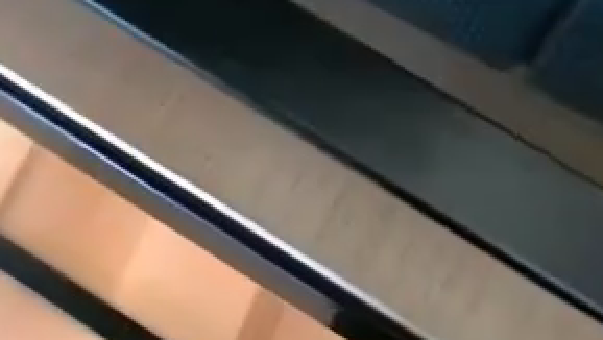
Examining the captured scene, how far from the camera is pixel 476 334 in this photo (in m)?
0.08

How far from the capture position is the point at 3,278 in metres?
0.23

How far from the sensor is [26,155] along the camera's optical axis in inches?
9.75

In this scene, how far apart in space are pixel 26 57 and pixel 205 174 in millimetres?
27

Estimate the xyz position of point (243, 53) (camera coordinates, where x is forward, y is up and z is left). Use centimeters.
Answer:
(9.1, 1.5, 0.8)

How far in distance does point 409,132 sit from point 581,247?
0.087 ft

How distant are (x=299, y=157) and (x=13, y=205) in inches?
7.23

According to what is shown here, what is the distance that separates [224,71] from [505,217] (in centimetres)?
4.1

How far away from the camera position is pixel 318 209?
3.30 inches

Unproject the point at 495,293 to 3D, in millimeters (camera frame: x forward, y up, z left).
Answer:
(83, -15, -24)

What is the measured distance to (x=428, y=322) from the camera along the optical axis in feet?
0.26

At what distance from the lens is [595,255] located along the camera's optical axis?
0.09 metres

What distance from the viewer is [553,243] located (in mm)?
86

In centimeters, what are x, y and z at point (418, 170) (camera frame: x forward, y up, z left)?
(8.8, 0.0, -1.5)

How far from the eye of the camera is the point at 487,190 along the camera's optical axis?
3.47 inches

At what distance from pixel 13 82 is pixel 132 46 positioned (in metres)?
0.01

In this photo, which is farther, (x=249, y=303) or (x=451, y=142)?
(x=249, y=303)

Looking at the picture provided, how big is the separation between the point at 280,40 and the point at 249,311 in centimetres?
15.7

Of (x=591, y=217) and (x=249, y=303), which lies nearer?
(x=591, y=217)

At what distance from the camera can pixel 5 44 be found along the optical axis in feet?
0.28
